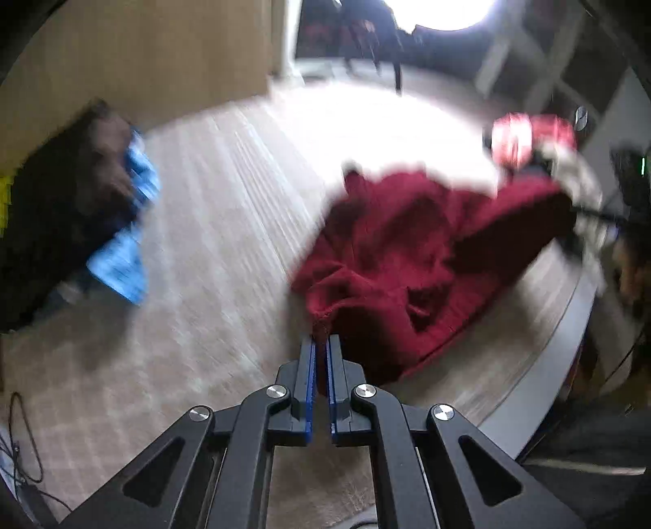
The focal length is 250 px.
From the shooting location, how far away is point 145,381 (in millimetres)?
147

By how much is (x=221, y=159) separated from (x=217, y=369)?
237mm

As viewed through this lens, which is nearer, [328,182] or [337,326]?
[337,326]

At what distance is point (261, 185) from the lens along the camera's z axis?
0.25 meters

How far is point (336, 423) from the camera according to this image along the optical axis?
6.7 cm

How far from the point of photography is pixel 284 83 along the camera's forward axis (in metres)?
0.40

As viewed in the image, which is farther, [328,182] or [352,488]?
[328,182]

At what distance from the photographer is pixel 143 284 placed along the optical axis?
181mm

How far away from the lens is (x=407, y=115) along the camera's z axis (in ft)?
1.29

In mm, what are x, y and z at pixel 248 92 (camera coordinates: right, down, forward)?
(-131, -320, 344)

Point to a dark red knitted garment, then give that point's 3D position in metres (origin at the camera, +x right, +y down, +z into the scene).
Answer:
[415, 252], at (0.066, -0.017, 0.173)

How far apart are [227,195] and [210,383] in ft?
0.59

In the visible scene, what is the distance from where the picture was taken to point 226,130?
0.979 ft

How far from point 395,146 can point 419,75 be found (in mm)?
585

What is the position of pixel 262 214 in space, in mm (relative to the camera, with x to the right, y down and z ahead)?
(-58, -58, 231)

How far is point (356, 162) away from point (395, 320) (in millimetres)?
227

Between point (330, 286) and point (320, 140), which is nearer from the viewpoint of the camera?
point (330, 286)

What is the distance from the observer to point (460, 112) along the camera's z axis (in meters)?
0.48
